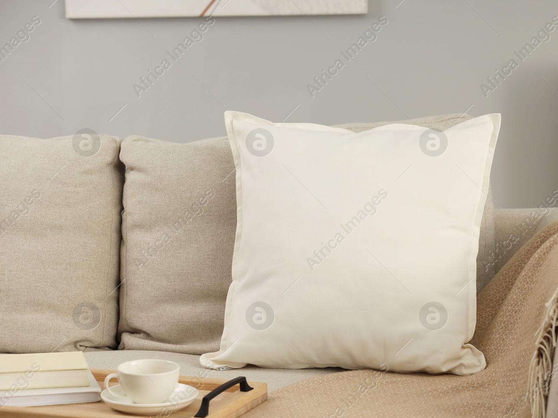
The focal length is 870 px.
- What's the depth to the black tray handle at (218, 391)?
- 132.4 cm
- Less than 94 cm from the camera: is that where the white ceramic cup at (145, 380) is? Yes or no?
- no
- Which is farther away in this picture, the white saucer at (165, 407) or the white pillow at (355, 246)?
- the white pillow
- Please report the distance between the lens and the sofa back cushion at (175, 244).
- 174.1 cm
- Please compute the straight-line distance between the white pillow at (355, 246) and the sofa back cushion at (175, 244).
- 42.2 cm
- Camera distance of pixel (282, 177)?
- 158.9 cm
